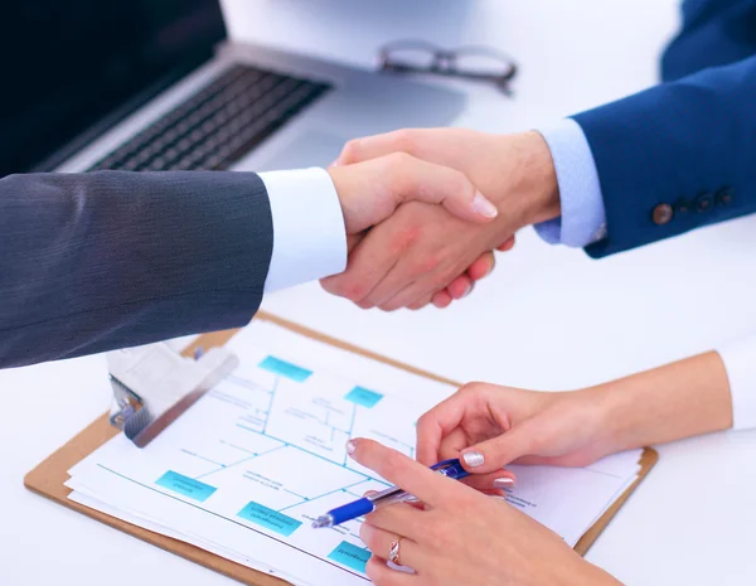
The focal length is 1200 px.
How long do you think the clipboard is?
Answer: about 35.3 cm
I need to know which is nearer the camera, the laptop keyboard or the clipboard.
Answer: the clipboard
